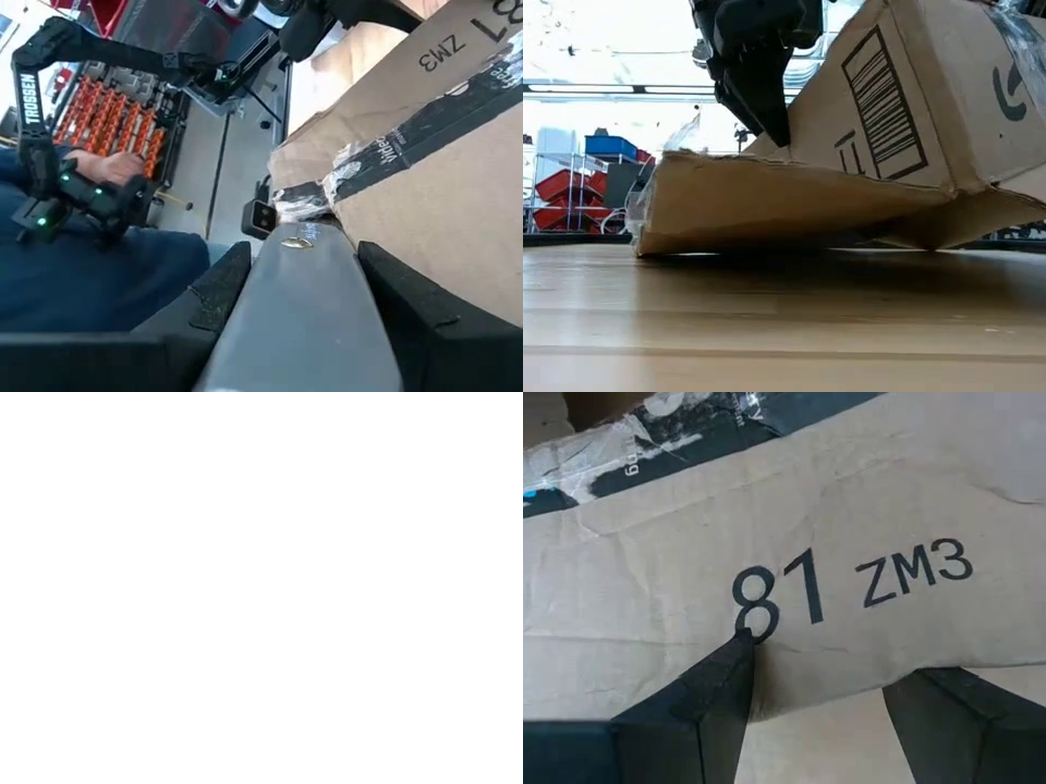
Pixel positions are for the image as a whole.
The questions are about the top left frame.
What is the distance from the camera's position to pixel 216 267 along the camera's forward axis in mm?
86

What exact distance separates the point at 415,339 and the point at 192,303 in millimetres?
42

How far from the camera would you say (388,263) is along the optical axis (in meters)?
0.086

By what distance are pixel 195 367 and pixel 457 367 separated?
0.039m

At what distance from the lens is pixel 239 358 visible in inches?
2.11

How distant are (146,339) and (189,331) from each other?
0.022 m

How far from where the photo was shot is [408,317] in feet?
0.220

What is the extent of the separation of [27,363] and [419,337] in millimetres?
60

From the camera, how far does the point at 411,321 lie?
0.066m

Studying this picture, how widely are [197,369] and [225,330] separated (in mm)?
11

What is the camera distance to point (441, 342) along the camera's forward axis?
0.057 metres

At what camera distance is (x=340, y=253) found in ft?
0.291

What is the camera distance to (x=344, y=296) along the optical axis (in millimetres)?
70

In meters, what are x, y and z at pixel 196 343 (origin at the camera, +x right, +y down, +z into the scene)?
(-0.009, 0.021, 0.051)

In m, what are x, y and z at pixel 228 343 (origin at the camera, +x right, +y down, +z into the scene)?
(-0.005, 0.024, 0.057)

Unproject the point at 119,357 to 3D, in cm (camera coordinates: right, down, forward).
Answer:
(-1.4, 1.6, 3.5)

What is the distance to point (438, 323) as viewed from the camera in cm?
5.9
